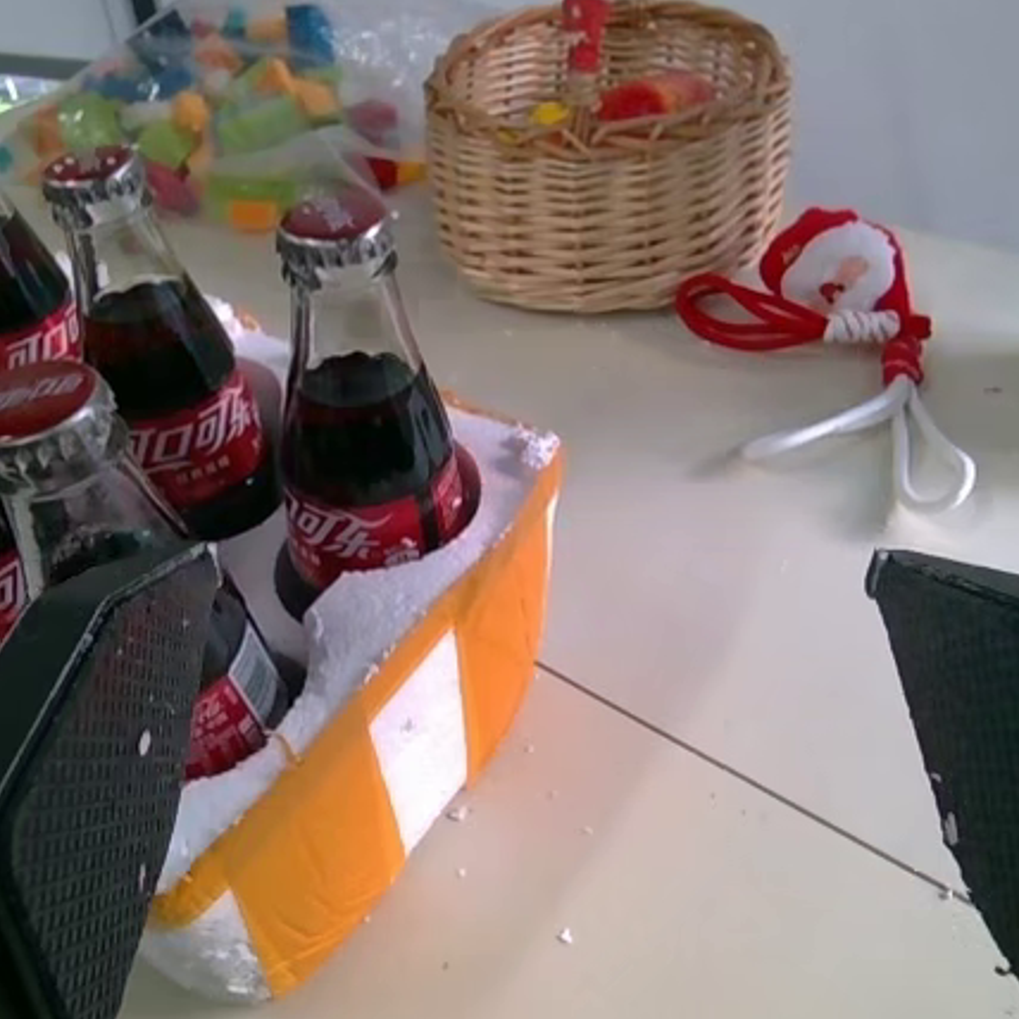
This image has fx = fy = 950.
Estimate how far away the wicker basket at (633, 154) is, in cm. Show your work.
Real size ~ 18.6 cm
Edge pixels: (431, 170), (789, 142)
Size in pixels = sqrt((789 - 431)**2 + (170 - 142)**2) = 359 px
Distance from the camera = focal length * real size / size in pixels = 950 * 18.6 / 359 = 49.2 cm
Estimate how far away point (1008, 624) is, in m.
0.078
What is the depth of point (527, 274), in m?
0.493
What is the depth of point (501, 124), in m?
0.450
